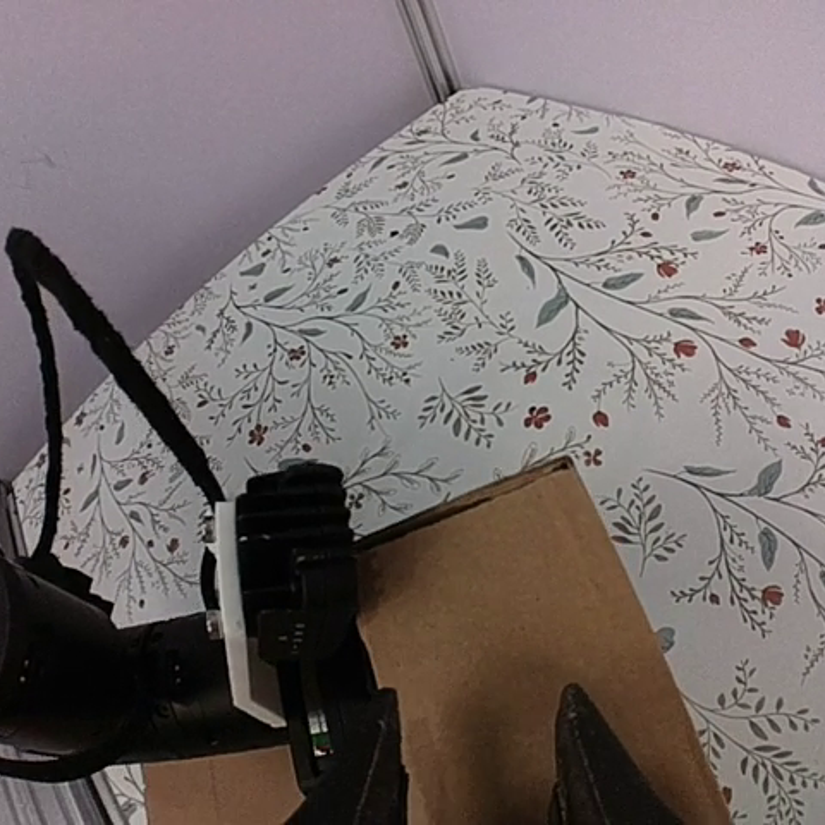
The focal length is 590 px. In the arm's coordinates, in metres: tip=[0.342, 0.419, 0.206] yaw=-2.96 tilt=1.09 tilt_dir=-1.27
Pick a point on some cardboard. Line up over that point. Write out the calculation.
Cardboard: pixel (499, 600)
Going straight down, the gripper lands at: (495, 721)
Gap right in the image ≈ 0.002 m
Gap up in the image ≈ 0.026 m
Image right, in the arm's axes = (cos(yaw), sin(yaw)) = (cos(-2.96), sin(-2.96)) = (-0.984, -0.181)
Image up, in the arm's axes = (-sin(yaw), cos(yaw)) = (0.181, -0.984)
Move = gap right * image right + gap up * image up = 0.002 * (-0.984, -0.181) + 0.026 * (0.181, -0.984) = (0.003, -0.026) m
New position = tip + move = (0.342, 0.419) + (0.003, -0.026) = (0.345, 0.393) m
Distance to move = sqrt(0.003^2 + (-0.026)^2) = 0.026 m
Lined up before moving (within 0.02 m)? 0.026 >= 0.02, so no
